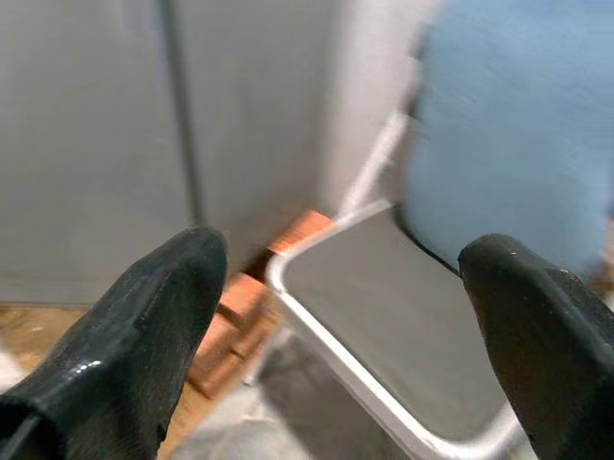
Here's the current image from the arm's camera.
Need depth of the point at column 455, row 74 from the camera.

Roughly 53.5cm.

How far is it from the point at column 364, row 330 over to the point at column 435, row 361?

They're about 9.8cm apart.

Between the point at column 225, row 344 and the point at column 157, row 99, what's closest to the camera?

Looks like the point at column 157, row 99.

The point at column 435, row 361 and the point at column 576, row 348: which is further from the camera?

I'd go with the point at column 435, row 361.

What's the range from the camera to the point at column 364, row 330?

It's 53.0cm away.

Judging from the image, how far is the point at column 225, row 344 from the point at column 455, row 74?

64.6cm or so.

